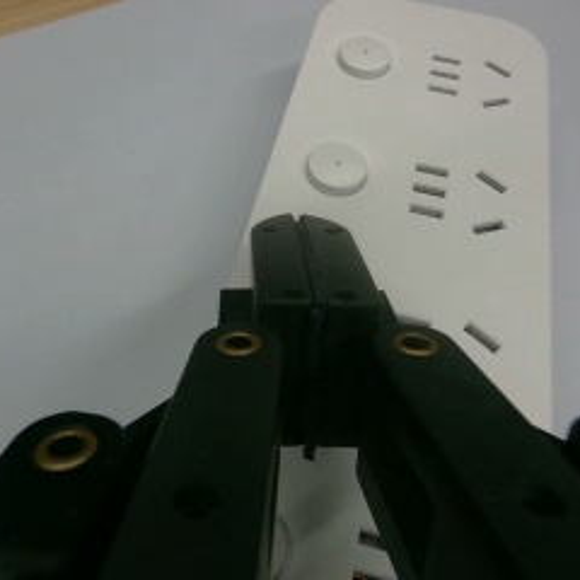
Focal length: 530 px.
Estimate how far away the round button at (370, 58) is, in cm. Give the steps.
Physical size ≈ 1.4 cm
Edge pixels: (339, 58), (390, 58)
Size in pixels = 390 − 339 = 51 px
Distance = focal length × physical size / size in pixels = 530 × 1.4 / 51 = 14.5 cm
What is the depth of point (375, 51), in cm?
14.4
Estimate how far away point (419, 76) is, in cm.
14.2
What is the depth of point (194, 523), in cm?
4.8
